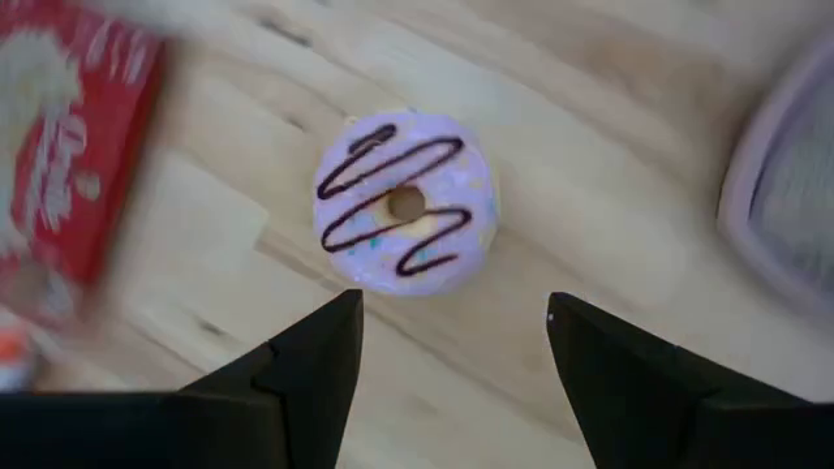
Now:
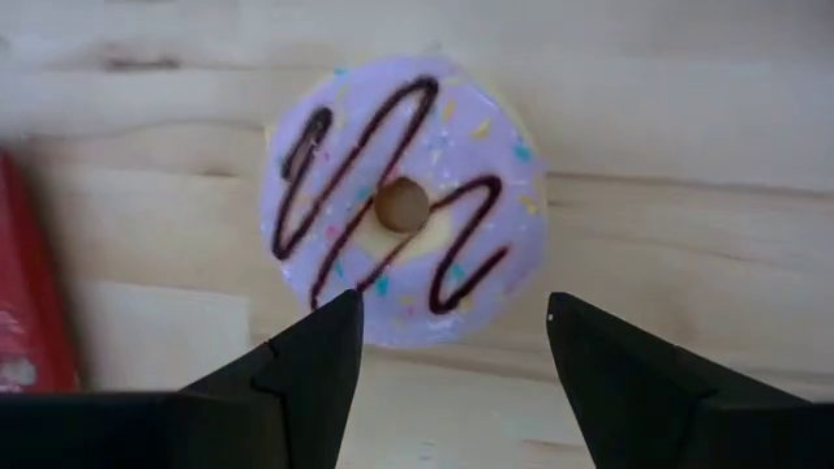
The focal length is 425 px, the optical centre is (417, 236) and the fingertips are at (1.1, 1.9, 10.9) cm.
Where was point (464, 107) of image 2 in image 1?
[472, 165]
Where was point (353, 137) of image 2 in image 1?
[402, 149]
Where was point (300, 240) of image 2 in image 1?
[339, 192]
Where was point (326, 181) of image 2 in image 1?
[373, 166]
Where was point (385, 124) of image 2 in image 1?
[424, 151]
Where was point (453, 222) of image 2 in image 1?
[434, 226]
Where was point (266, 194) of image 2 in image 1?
[331, 155]
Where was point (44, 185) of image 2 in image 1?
[172, 72]
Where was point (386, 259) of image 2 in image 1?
[383, 229]
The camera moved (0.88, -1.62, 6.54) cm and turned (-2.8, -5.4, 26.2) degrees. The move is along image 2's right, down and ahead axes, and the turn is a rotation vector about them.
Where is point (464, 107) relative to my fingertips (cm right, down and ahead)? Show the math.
In image 1: (472, 165)
Lens distortion: small
Without the rotation = (472, 165) rotated by (2.8, 5.4, -26.2) degrees = (470, 116)
Shift in y = 116 − 107 = 9 px, too small to triangulate
Estimated depth ≈ 10.5 cm
Right of the camera = (x − centre x) × depth ÷ focal length = (464 − 417) × 10.5 ÷ 425 = 1.2 cm
Down from the camera = (y − centre y) × depth ÷ focal length = (107 − 236) × 10.5 ÷ 425 = -3.2 cm
From the fingertips = (right, down, depth) − fingertips = (1.2, -3.2, 10.5) − (1.1, 1.9, 10.9) = (0.1, -5.1, -0.4) cm
Between the fingers? no
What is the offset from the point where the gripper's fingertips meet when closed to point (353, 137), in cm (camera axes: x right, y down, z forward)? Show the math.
In image 1: (402, 149)
Lens distortion: small
Without the rotation = (402, 149) rotated by (2.8, 5.4, -26.2) degrees = (399, 135)
Shift in x = 399 − 353 = 46 px
Pixels from centre = 399 − 417 = -18 px
Depth = (focal length × move right − pixels from centre × move ahead) ÷ shift = (425 × 0.88 − (-18) × 6.54) ÷ 46 = (374 − (-117.72)) ÷ 46 = 491.72 ÷ 46 = 10.7 cm
Right of the camera = (x − centre x) × depth ÷ focal length = (353 − 417) × 10.7 ÷ 425 = -1.6 cm
Down from the camera = (y − centre y) × depth ÷ focal length = (137 − 236) × 10.7 ÷ 425 = -2.5 cm
From the fingertips = (right, down, depth) − fingertips = (-1.6, -2.5, 10.7) − (1.1, 1.9, 10.9) = (-2.7, -4.4, -0.2) cm
Between the fingers? no
